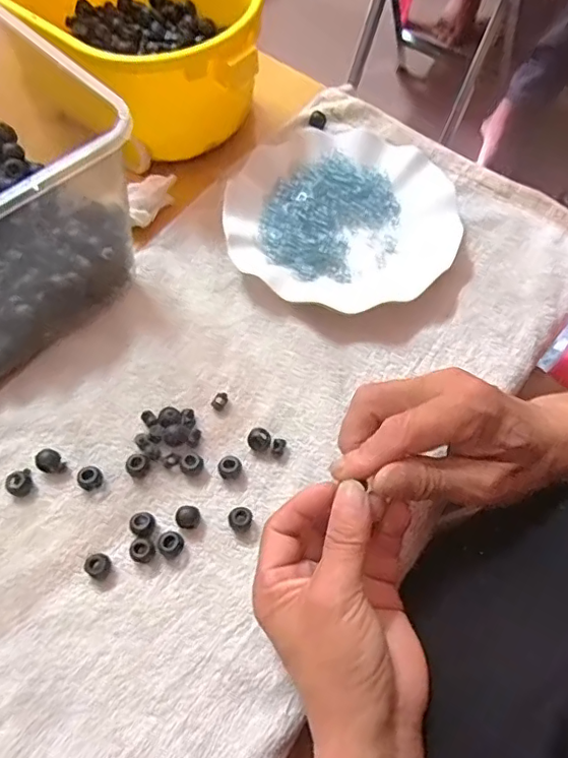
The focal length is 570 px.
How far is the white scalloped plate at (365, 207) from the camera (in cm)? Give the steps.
Endpoints: (222, 216), (461, 216)
Actual span ≈ 19.3 cm
Apparent span = 461 - 222 = 239 px
Depth = focal length * actual span / apparent span = 570 * 19.3 / 239 = 46.0 cm
